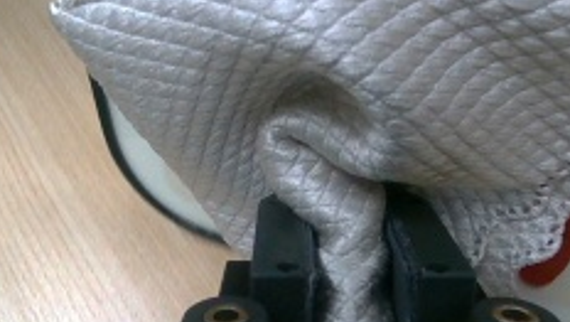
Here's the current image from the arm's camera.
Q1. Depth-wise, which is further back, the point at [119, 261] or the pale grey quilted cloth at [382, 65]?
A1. The point at [119, 261].

